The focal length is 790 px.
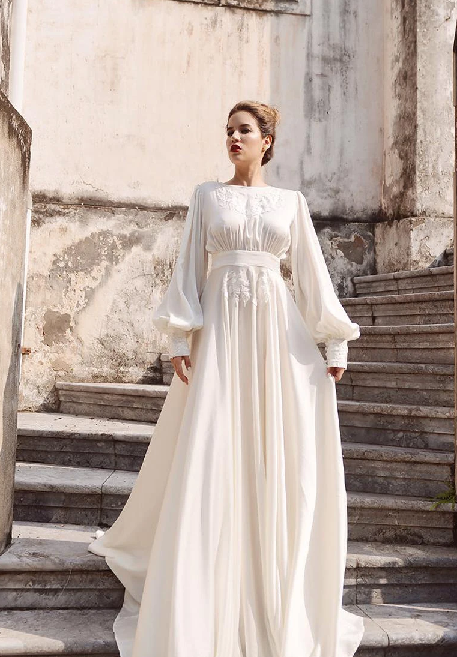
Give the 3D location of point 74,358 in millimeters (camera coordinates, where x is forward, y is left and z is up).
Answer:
(6315, 1235, -239)

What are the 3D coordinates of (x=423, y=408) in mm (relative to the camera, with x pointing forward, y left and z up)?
(4498, -1082, -443)

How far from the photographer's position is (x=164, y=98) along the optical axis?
6.67 m

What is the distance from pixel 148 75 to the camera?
6.63m

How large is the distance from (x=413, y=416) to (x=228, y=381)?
5.67ft

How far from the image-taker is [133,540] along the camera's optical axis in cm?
351

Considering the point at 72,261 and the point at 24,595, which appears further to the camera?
the point at 72,261

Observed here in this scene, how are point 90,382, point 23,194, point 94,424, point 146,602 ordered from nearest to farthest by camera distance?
1. point 146,602
2. point 23,194
3. point 94,424
4. point 90,382

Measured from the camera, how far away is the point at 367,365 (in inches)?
196

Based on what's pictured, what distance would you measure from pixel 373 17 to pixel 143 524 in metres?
5.47

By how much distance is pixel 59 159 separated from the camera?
21.1 ft

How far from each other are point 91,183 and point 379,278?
98.1 inches

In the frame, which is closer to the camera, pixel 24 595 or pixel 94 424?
pixel 24 595

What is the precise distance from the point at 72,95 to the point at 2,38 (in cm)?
320

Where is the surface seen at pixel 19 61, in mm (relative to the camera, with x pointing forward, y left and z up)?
(6066, 1635, 2091)

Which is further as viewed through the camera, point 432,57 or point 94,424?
point 432,57

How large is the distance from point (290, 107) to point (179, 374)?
4318mm

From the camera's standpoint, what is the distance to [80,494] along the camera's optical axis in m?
4.16

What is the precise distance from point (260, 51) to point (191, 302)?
4255 mm

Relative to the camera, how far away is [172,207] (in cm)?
660

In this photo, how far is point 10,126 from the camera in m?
3.24

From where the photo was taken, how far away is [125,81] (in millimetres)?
6580

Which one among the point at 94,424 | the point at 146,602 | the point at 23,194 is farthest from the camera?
the point at 94,424
